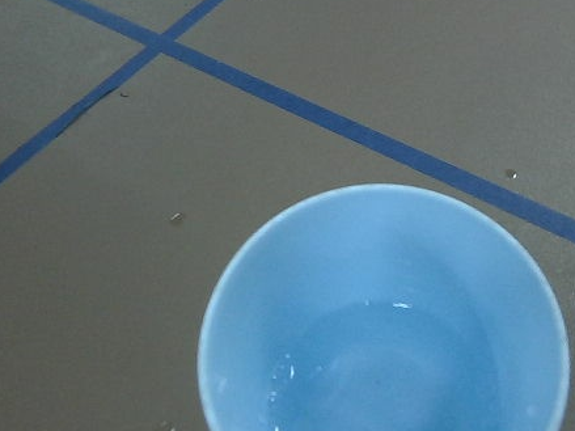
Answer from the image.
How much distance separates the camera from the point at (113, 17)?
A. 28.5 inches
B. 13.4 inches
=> B.
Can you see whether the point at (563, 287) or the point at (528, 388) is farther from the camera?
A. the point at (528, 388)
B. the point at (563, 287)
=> B.
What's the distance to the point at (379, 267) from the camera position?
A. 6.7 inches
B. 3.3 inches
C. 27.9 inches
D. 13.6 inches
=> A.
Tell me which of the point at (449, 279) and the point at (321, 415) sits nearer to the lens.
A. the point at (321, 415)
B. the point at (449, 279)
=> B.
